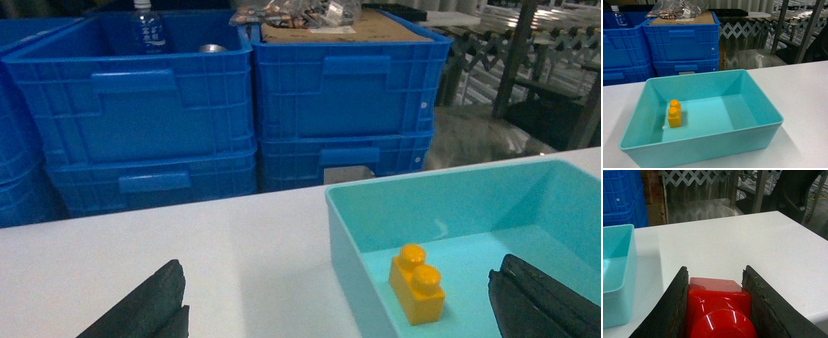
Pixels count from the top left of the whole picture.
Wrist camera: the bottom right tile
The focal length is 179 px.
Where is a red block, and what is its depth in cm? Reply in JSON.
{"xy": [718, 307], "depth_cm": 7.5}
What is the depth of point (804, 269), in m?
0.504
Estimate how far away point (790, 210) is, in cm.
132.1
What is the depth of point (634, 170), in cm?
83.3
